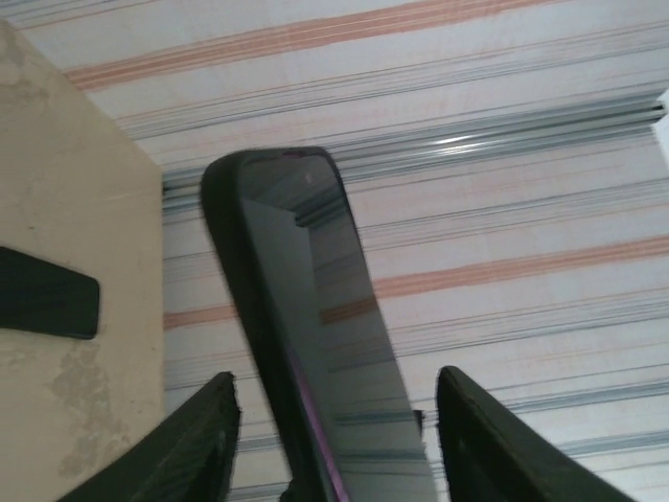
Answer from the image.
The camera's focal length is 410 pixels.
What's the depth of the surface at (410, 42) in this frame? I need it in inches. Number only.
21.5
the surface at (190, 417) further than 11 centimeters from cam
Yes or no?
No.
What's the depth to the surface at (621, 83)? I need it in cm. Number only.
69.3
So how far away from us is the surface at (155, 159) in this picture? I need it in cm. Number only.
73.0
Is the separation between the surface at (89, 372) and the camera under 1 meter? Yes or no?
Yes.
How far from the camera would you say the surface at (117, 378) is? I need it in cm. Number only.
53.0
